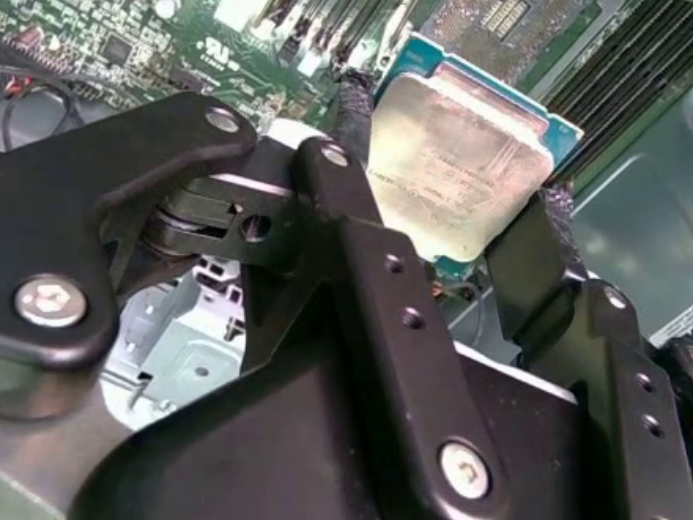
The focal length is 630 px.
Input: What's the camera depth reading for the point at (471, 289) (mm)? Just the number.
Output: 345
Input: If you measured straight from the point at (202, 355) to the point at (644, 517) with a ruler, what would you get (mm)? Just the number.
Output: 237
Input: Find the difference in distance from the camera, the point at (202, 355) versus the point at (73, 193). Measure in mm. Just the number.
Output: 209
Input: what is distance of the point at (156, 5) to the camera
Measure in mm. Just the number.
Output: 268
Input: How far back from the lens is the point at (273, 216) (mm)? Just the number.
Output: 105
